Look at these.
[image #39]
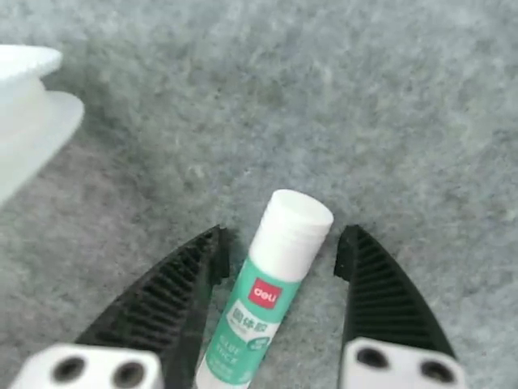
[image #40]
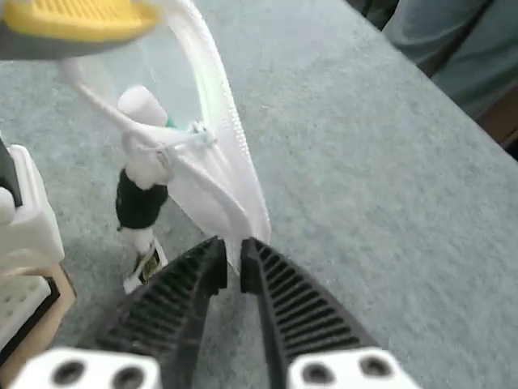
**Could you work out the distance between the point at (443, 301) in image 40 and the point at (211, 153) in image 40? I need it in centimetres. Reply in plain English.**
A string stretched from the point at (443, 301) in image 40 to the point at (211, 153) in image 40 would measure 28 cm.

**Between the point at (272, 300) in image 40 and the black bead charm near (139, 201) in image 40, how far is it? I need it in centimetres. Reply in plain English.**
A straight line from the black bead charm near (139, 201) in image 40 to the point at (272, 300) in image 40 would be 10 cm long.

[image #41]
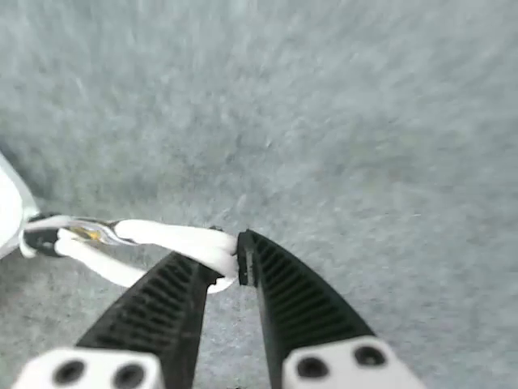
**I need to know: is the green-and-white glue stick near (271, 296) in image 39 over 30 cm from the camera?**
No

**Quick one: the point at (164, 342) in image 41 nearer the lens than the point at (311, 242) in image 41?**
Yes

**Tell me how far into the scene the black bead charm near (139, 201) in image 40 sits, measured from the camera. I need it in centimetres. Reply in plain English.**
The black bead charm near (139, 201) in image 40 is at a depth of 18 cm.

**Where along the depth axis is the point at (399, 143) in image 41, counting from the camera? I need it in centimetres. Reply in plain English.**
From the look of it, the point at (399, 143) in image 41 is 19 cm from the camera.

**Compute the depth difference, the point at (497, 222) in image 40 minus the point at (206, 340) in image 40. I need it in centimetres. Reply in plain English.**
The difference in camera distance, the point at (497, 222) in image 40 minus the point at (206, 340) in image 40, is 12 cm.

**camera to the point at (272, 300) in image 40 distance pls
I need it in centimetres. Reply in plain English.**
The point at (272, 300) in image 40 sits 10 cm from the camera.

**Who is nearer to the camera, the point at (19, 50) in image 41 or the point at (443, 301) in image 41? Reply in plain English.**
In the depth comparison of the point at (19, 50) in image 41 and the point at (443, 301) in image 41, the closer one is the point at (19, 50) in image 41.

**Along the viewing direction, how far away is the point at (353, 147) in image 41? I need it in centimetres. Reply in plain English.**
The scene depth at the point at (353, 147) in image 41 is 19 cm.

